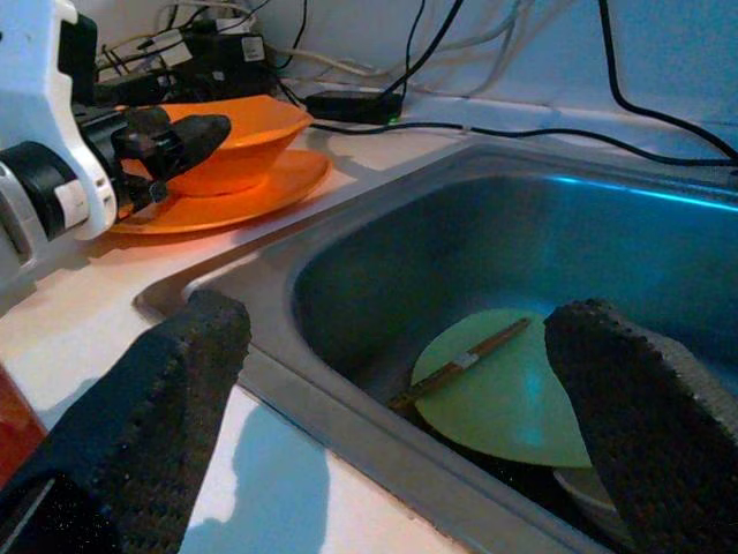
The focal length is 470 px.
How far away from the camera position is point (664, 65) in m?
0.432

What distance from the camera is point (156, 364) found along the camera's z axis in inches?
2.69

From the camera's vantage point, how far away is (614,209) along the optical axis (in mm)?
426

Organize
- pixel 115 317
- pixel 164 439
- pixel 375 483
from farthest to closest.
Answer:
pixel 115 317 → pixel 375 483 → pixel 164 439

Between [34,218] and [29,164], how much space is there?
26mm

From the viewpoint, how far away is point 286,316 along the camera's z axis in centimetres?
26.4

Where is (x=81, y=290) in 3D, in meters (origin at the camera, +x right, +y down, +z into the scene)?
(-0.185, 0.012, 0.295)

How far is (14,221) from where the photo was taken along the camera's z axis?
0.215 m

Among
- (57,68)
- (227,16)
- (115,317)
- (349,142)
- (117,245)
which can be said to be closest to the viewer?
(57,68)

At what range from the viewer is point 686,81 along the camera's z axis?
42.8 centimetres

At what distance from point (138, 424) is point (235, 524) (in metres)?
0.122

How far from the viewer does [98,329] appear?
25.8cm

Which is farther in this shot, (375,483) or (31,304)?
(31,304)

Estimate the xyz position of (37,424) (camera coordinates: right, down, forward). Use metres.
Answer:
(-0.152, 0.069, 0.210)

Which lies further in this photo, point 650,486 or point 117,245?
point 117,245

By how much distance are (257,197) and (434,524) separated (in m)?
0.298

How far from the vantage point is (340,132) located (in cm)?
59.7

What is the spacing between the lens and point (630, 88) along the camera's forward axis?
459 millimetres

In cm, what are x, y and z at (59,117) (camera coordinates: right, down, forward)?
(-15.1, -7.6, 22.4)

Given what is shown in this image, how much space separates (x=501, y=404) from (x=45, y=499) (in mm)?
389

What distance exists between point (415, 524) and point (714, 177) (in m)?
0.431

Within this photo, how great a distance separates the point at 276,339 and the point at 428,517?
0.400 ft

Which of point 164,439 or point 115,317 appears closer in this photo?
point 164,439
